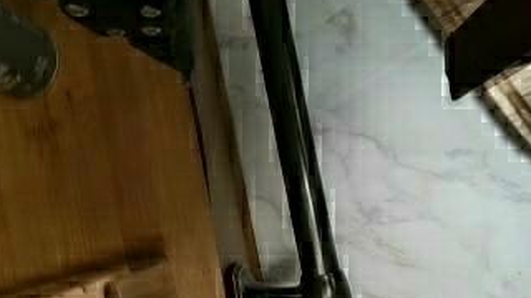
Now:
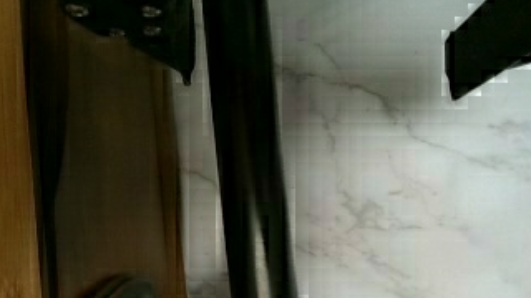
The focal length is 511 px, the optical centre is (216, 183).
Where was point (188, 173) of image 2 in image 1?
[254, 198]
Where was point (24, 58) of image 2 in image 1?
[199, 158]
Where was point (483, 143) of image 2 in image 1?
[442, 164]
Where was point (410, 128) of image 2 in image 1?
[396, 158]
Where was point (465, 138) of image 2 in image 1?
[431, 162]
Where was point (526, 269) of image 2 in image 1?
[476, 240]
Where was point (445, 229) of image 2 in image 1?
[423, 220]
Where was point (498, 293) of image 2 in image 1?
[460, 257]
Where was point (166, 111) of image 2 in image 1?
[237, 158]
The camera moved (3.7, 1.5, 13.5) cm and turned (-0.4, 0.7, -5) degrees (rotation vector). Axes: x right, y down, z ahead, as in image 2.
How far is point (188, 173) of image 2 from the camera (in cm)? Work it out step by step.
Same point in image 1: (254, 198)
Lens distortion: small
With the camera's turn undone = (254, 198) rotated by (0.4, -0.7, 5) degrees = (246, 197)
Disparity in x = 246 - 188 = 58 px
Pixels from centre = 246 - 216 = 30 px
Depth = (focal length * move right - pixels from centre * move ahead) / disparity = (511 * 3.7 - 30 * 13.5) / 58 = (1890.7 - 405) / 58 = 1485.7 / 58 = 25.6 cm
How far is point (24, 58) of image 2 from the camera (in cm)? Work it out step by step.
Same point in image 1: (199, 158)
Lens distortion: small
With the camera's turn undone = (199, 158) rotated by (0.4, -0.7, 5) degrees = (195, 153)
Disparity in x = 195 - 24 = 171 px
Pixels from centre = 195 - 216 = -21 px
Depth = (focal length * move right - pixels from centre * move ahead) / disparity = (511 * 3.7 - (-21) * 13.5) / 171 = (1890.7 - (-283.5)) / 171 = 2174.2 / 171 = 12.7 cm
